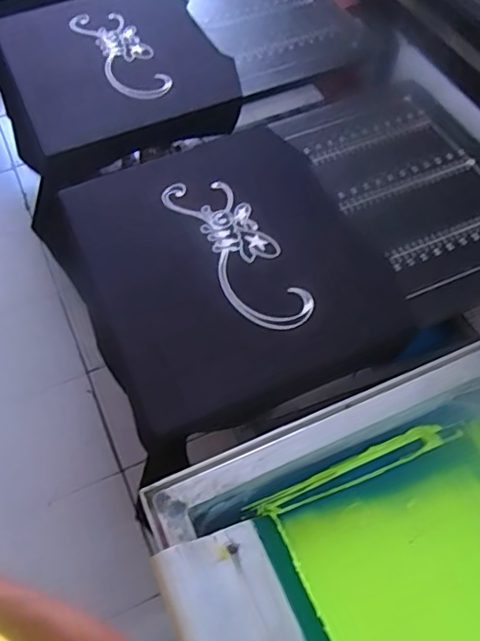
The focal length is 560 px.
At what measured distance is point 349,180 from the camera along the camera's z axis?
788mm

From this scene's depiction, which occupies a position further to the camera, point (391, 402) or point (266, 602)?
point (391, 402)

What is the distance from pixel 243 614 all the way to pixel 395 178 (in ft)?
1.925

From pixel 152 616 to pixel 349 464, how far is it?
32.94 inches

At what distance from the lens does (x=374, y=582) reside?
51.9 centimetres

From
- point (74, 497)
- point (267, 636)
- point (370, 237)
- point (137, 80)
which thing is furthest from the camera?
point (74, 497)

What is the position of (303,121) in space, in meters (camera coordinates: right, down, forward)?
(0.096, -0.304, 0.853)

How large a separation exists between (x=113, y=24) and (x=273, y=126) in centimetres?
38.5

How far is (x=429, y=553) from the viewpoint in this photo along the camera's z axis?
0.536 metres

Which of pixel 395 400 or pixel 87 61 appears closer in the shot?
pixel 395 400

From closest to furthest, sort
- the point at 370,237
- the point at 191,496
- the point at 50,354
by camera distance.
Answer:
1. the point at 191,496
2. the point at 370,237
3. the point at 50,354

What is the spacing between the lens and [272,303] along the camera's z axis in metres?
0.679

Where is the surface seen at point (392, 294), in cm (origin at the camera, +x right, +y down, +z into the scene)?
(18.4, -3.1, 68.5)

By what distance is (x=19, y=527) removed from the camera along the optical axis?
1.287 metres

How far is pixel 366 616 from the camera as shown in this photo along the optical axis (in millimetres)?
501

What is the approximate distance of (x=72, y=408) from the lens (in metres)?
1.458

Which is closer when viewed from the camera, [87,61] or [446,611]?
[446,611]

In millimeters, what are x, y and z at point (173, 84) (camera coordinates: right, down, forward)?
(-108, -379, 887)

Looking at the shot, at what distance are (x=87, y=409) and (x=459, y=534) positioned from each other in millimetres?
1099

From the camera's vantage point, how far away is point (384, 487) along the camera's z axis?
1.872ft

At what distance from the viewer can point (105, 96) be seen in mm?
893

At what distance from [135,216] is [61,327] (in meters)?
0.900

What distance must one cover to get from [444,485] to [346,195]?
39.9 cm
